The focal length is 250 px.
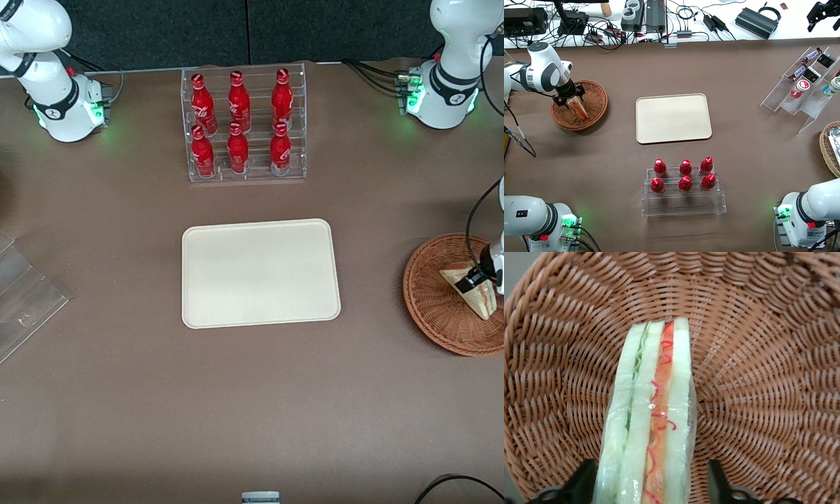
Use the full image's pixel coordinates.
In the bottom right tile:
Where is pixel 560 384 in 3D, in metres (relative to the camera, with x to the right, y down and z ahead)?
(-0.101, 0.006, 0.224)

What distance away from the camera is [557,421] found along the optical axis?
22.5 cm

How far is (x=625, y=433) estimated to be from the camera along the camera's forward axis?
13.9 cm

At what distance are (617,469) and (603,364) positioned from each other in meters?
0.115

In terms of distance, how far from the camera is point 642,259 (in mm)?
190

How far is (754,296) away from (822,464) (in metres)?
0.148

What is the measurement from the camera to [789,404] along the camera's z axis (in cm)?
21.5

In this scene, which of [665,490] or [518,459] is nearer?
[665,490]

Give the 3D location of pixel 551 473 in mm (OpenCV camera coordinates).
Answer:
(-106, 85, 216)

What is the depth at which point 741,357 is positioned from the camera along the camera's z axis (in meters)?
0.211

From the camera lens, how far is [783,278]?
178mm

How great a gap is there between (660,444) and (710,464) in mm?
32

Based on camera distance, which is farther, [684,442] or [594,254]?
[594,254]

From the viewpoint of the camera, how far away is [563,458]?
0.225 meters

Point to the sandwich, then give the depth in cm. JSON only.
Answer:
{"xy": [651, 444], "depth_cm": 13.5}

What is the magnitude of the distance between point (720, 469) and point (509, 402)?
16.8 centimetres

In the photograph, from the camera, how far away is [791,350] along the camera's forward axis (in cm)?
20.8

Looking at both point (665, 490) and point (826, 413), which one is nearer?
point (665, 490)
